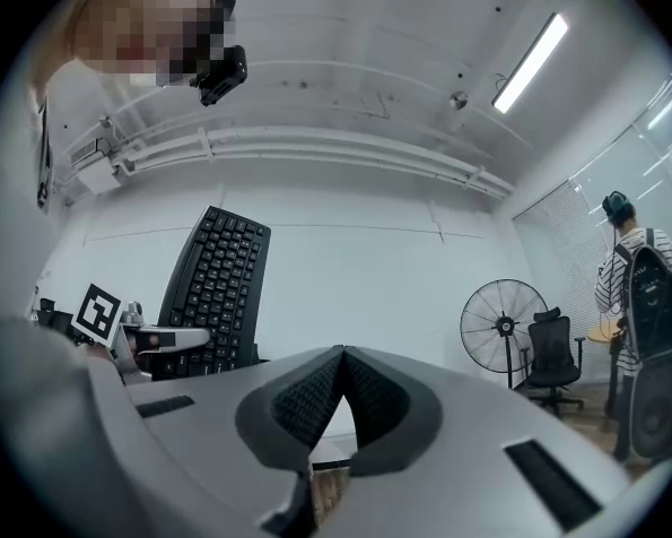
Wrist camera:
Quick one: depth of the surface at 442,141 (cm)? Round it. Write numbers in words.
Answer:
one hundred twenty-two centimetres
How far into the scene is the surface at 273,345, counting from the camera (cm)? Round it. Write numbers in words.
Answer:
ninety-four centimetres
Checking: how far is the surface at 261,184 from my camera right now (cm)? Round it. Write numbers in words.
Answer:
one hundred nineteen centimetres
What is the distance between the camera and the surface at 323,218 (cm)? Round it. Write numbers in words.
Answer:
one hundred twenty-one centimetres
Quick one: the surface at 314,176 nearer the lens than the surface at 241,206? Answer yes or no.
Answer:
no
